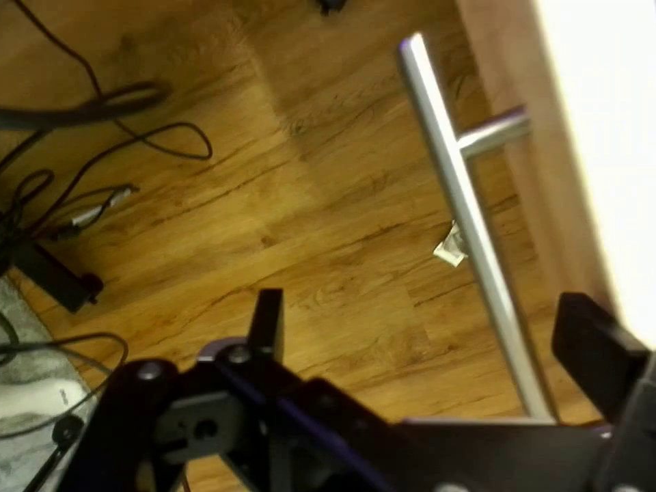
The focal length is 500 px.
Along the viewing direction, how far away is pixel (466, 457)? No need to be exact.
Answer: 9 cm.
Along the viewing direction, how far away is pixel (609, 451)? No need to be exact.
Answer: 8 cm.
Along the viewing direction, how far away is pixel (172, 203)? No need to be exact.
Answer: 98 cm.
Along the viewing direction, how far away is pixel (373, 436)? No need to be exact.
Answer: 8 cm.
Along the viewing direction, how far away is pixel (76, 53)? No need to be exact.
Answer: 90 cm.
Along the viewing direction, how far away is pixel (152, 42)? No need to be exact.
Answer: 88 cm.
